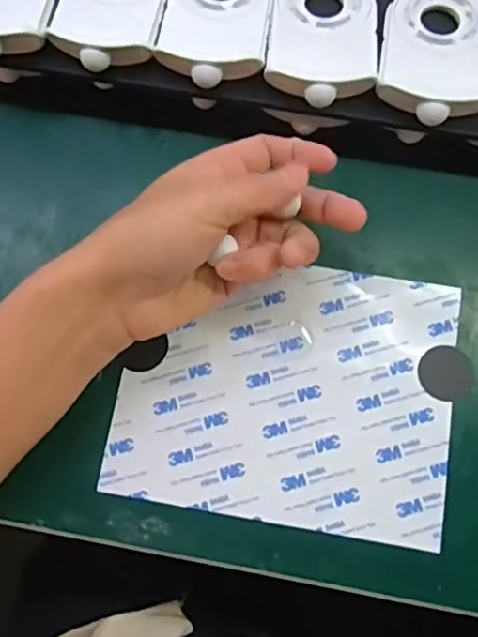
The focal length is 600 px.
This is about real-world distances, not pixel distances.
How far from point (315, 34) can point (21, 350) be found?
225 mm

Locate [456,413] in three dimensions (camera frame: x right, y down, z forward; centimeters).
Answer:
(11.3, 4.9, 31.7)

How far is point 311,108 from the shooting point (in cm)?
31.9

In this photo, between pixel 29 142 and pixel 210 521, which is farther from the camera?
pixel 29 142

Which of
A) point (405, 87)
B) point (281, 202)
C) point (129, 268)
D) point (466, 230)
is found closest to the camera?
point (129, 268)

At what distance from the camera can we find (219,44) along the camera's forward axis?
31.9 cm

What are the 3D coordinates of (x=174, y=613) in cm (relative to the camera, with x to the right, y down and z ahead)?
(-5.0, 22.4, 46.8)

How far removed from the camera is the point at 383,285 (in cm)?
33.2

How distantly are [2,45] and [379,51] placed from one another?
0.206 metres

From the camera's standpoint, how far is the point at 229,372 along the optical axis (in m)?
0.325

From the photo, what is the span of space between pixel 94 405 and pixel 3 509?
0.220 feet

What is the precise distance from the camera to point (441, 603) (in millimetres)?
298

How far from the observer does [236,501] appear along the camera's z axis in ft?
1.016

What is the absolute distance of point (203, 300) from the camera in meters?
0.291

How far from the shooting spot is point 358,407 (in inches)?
12.57

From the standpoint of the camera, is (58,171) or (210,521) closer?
(210,521)

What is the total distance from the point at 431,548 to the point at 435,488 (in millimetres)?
29

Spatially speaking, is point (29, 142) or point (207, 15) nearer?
point (207, 15)

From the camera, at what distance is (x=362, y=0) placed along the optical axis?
0.328 meters

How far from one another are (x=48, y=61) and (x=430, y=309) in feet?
0.834

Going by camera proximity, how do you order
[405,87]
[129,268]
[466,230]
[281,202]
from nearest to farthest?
[129,268] < [281,202] < [405,87] < [466,230]

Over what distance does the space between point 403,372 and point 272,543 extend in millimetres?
111

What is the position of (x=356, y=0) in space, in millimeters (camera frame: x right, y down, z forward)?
(65, -178, 328)
